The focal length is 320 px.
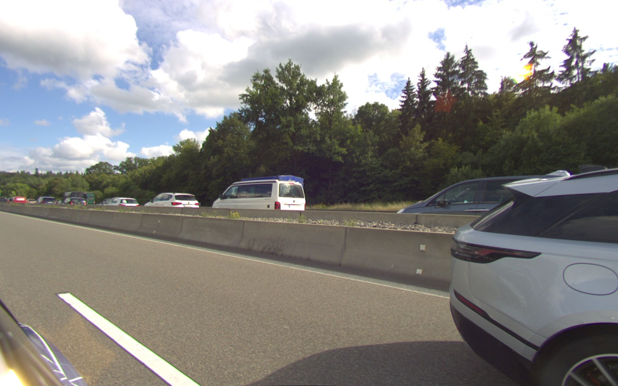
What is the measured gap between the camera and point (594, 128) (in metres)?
34.2

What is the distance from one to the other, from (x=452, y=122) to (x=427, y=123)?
6228 mm

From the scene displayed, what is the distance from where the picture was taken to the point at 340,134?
53.8m

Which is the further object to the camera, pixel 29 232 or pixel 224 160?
pixel 224 160

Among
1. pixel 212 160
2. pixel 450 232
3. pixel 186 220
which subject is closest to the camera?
pixel 450 232

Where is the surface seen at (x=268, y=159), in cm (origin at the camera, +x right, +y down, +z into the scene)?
(-643, -564, 5764)

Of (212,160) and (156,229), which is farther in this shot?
(212,160)

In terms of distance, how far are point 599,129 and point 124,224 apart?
153 ft

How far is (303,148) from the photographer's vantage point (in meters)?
48.5

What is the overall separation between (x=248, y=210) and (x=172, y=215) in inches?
134

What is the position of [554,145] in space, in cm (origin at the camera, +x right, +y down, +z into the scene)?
(2595, -469, 3335)

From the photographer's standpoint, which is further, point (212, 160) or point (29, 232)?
point (212, 160)

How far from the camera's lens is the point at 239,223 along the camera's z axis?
9218mm

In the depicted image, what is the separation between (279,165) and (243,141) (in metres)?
20.7

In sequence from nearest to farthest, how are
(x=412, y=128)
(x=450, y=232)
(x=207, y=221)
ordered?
(x=450, y=232) < (x=207, y=221) < (x=412, y=128)

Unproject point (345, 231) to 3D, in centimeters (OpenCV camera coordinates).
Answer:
(87, 82, 679)

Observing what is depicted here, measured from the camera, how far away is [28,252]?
8.91 metres

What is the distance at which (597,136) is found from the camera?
33.6 metres

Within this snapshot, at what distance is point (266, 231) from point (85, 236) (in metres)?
8.93

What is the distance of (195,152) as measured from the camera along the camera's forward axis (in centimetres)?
7955

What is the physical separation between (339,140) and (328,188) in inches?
1958

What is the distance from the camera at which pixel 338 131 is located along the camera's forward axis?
2072 inches

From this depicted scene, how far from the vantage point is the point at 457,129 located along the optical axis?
176 ft
